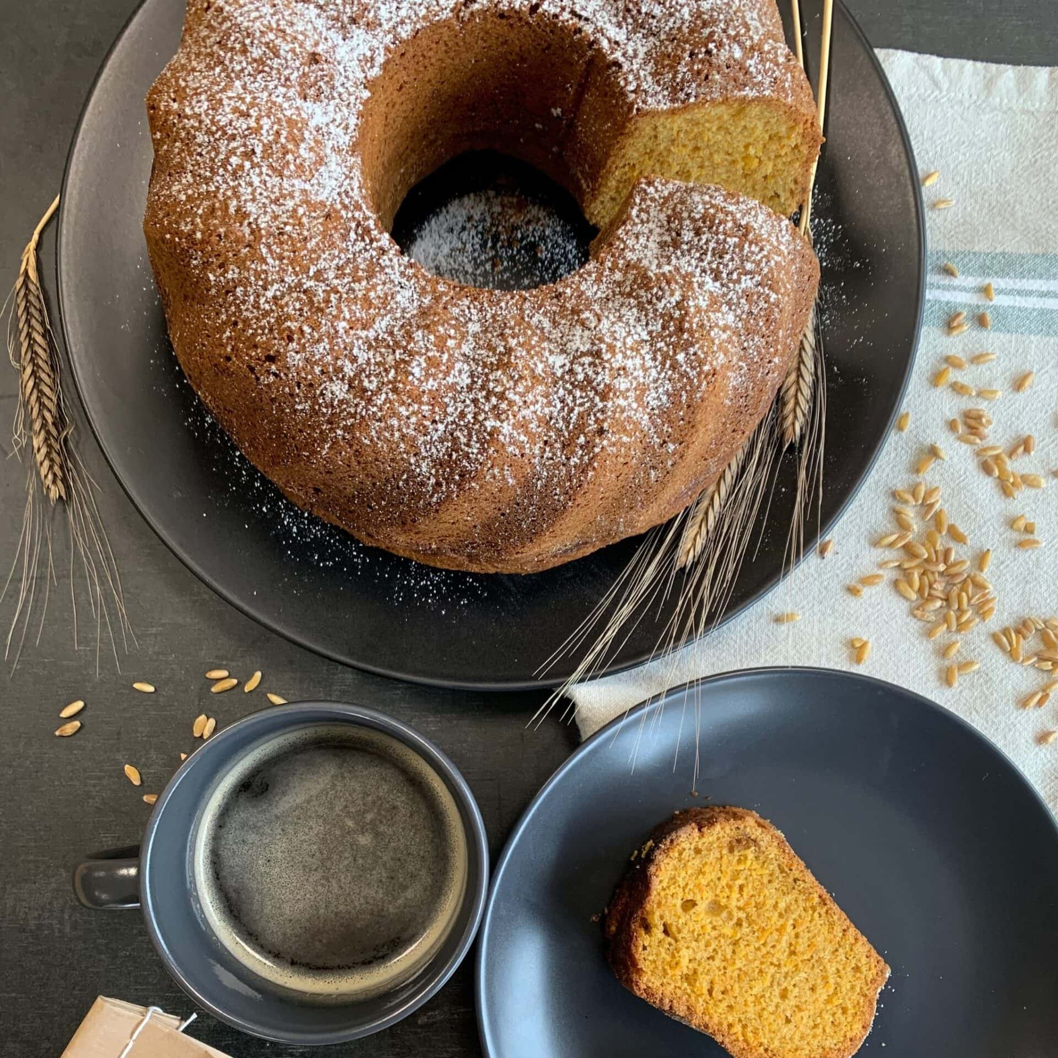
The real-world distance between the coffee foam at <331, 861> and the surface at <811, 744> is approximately 15.5 cm.
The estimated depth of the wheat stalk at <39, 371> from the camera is 46.6 cm.
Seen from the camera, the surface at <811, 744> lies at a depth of 45.7 cm.
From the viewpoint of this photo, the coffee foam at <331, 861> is 43.9 cm away.
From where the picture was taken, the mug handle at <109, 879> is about 40.4 cm away.
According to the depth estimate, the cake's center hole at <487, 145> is 47.5 cm from the camera.
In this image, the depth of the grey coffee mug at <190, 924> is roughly 42.0 cm.
